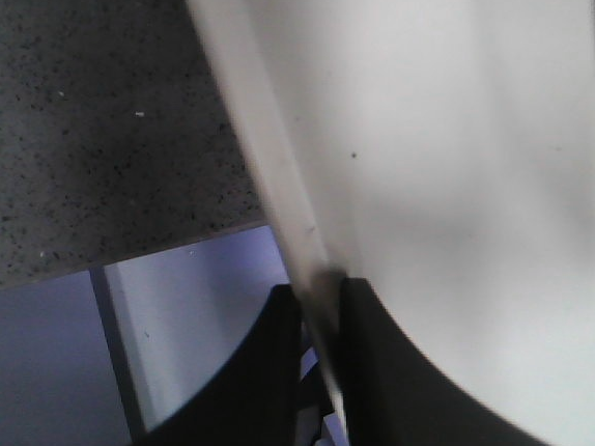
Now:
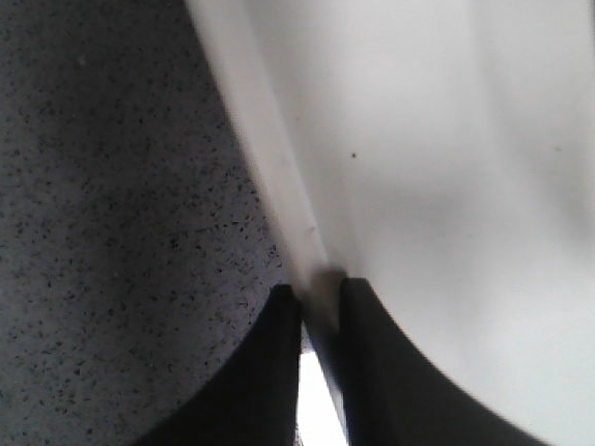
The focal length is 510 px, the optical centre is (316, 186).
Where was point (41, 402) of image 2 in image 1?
[18, 96]
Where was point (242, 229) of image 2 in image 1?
out of view
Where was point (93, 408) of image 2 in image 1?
[70, 106]
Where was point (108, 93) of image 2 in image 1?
out of view
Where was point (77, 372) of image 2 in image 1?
[55, 69]
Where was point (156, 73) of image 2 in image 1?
out of view
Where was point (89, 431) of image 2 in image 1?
[65, 130]
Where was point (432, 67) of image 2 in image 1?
out of view
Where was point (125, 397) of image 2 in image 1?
[104, 99]
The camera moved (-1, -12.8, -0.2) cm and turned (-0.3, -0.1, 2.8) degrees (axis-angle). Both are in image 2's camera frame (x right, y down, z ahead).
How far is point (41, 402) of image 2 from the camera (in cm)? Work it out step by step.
Same point in image 1: (18, 96)
Lens distortion: small
With the camera's turn undone = (18, 96) rotated by (0.3, 0.1, -2.8) degrees = (15, 108)
Shift in y = 108 − 402 = -294 px
Pixels from centre = 108 − 186 = -78 px
Depth = (focal length × move down − pixels from centre × move ahead) ÷ shift = (510 × (-12.8) − (-78) × (-0.2)) ÷ (-294) = (-6528 − 15.6) ÷ (-294) = -6543.6 ÷ (-294) = 22.3 cm
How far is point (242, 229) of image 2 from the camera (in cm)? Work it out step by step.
Same point in image 1: out of view, so can't triangulate
Depth ≈ 23.0 cm
